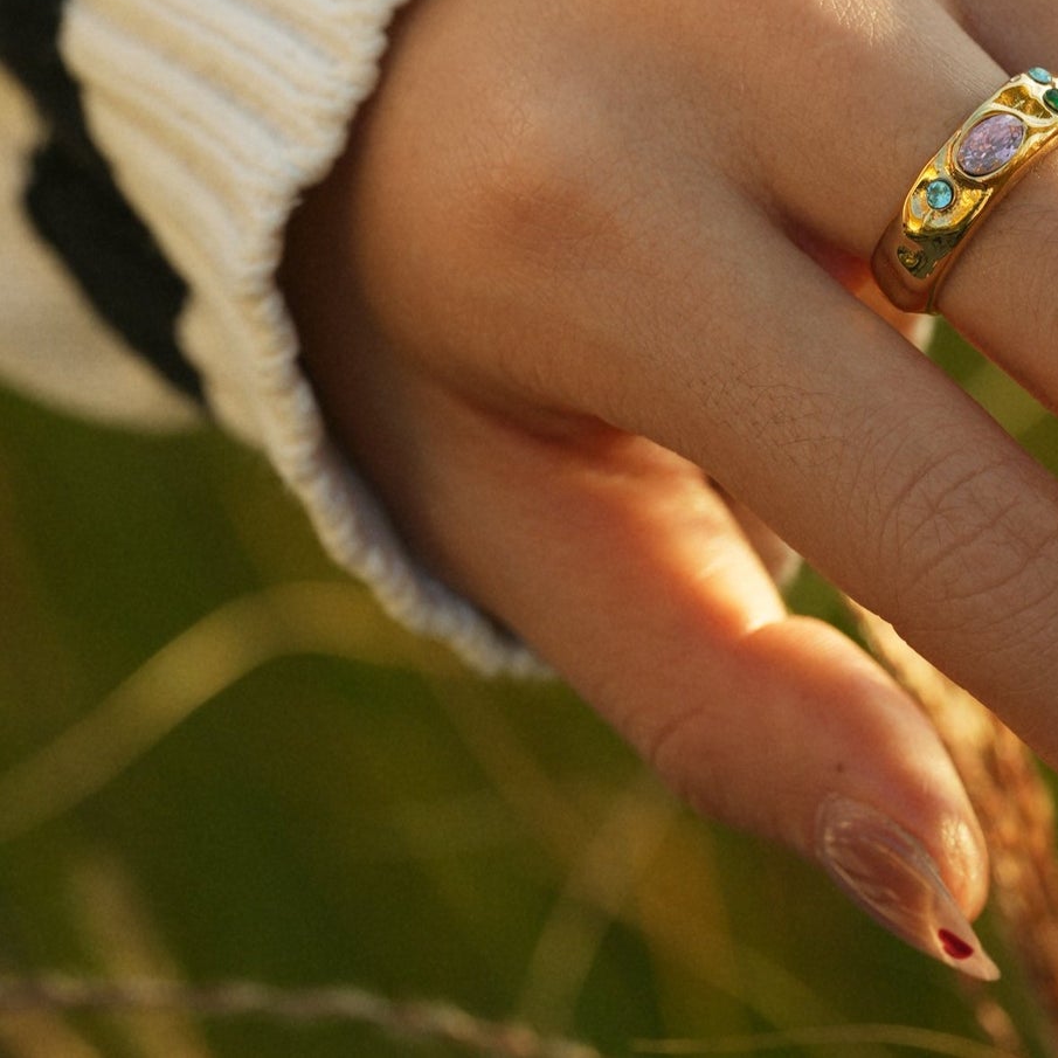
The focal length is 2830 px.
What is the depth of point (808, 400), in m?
0.203
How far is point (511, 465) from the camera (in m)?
0.229
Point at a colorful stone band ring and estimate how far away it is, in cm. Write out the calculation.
Position in the image: (970, 184)
Edge pixels: (884, 294), (1055, 76)
Size in pixels = sqrt((1055 - 884)^2 + (294 - 76)^2) = 277 px
Physical size ≈ 2.0 cm
Depth = focal length * physical size / size in pixels = 2830 * 2.0 / 277 = 20.4 cm
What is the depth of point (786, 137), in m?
0.211
